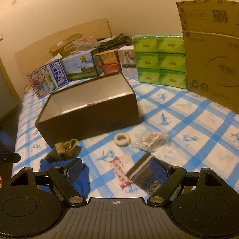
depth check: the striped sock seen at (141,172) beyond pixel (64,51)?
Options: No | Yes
No

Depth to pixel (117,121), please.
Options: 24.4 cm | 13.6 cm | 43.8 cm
43.8 cm

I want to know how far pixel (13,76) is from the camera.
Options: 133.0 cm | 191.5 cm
133.0 cm

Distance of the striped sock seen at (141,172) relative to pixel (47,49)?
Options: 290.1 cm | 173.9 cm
173.9 cm

